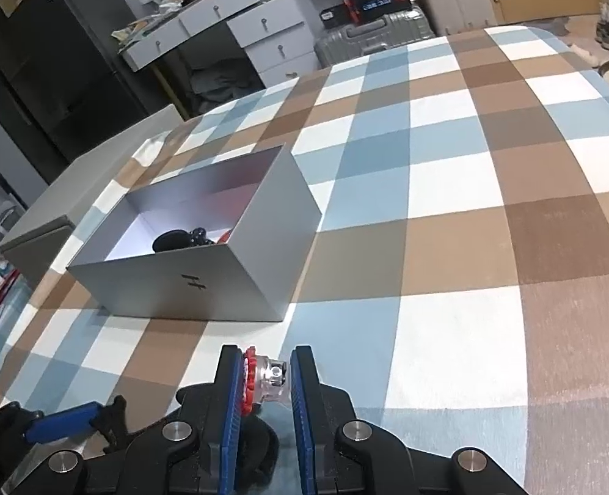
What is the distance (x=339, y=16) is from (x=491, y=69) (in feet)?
4.060

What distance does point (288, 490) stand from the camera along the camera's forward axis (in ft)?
0.456

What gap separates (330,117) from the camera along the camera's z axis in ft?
1.336

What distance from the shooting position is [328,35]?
1309 millimetres

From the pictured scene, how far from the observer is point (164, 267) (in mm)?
210

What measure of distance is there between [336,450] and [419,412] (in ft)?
0.291

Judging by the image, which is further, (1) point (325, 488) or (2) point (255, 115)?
(2) point (255, 115)

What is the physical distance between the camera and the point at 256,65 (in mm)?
1659

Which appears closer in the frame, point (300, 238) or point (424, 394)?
point (424, 394)

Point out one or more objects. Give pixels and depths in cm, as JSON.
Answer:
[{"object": "table", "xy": [501, 226], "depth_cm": 19.7}, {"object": "box", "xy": [189, 287], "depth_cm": 21.7}]

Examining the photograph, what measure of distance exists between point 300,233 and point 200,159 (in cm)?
30.9

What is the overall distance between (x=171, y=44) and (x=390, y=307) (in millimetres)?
1874

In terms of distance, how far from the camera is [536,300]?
15.5 cm

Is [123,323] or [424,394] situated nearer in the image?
[424,394]

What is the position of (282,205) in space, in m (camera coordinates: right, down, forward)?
(-0.013, -0.026, 0.228)

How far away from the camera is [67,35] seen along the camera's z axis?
4.992ft

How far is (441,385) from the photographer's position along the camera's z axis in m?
0.149

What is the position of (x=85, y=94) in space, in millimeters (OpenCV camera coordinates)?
(-1263, -920, 1810)
